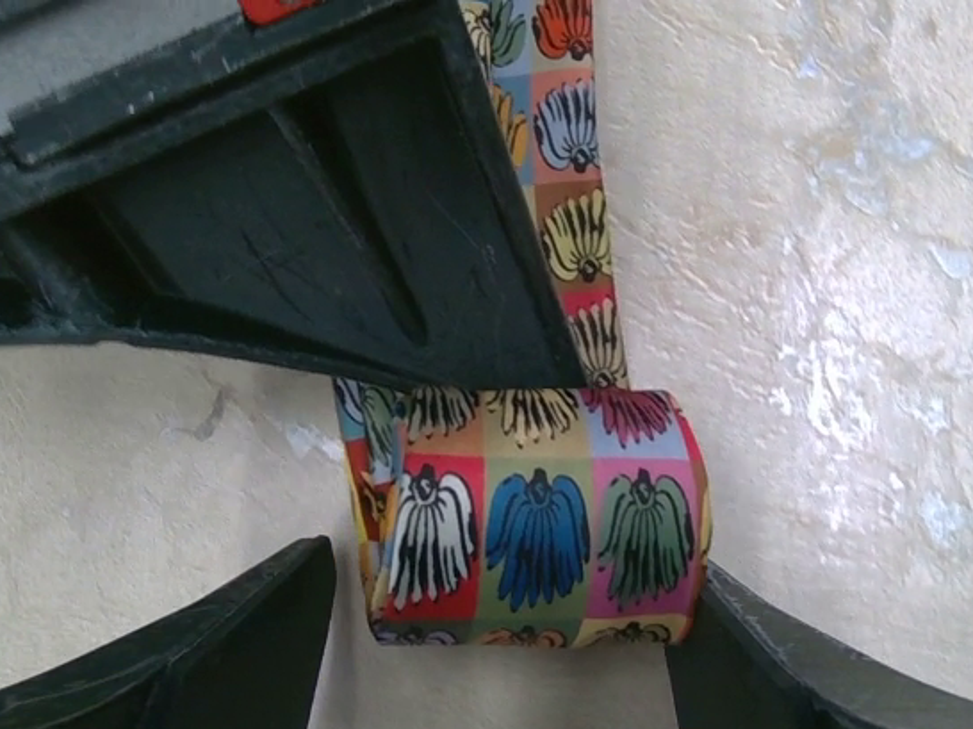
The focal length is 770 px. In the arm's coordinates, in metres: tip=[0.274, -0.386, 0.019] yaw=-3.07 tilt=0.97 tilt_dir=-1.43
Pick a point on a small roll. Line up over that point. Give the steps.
Small roll: at (540, 508)
Going straight down, the gripper lands at: (493, 557)
Error right in the picture ≈ 0.012 m
Error up in the picture ≈ 0.009 m
Picture right, in the arm's axes = (cos(yaw), sin(yaw)) = (cos(-3.07), sin(-3.07)) = (-0.997, -0.072)
Picture up, in the arm's axes = (-sin(yaw), cos(yaw)) = (0.072, -0.997)
Move = error right × picture right + error up × picture up = 0.012 × (-0.997, -0.072) + 0.009 × (0.072, -0.997) = (-0.011, -0.010) m
New position = tip + move = (0.274, -0.386) + (-0.011, -0.010) = (0.263, -0.396) m
Distance to move = √((-0.011)² + (-0.010)²) = 0.015 m
Lined up before the move (within 0.02 m)? 0.015 < 0.02, so yes
